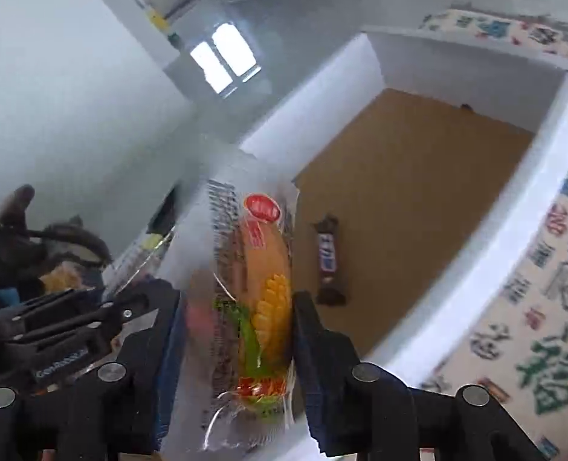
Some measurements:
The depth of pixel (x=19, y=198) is 877 millimetres.
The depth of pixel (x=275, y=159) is 454 millimetres.
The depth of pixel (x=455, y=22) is 518 millimetres.
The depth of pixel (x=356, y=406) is 75 millimetres.
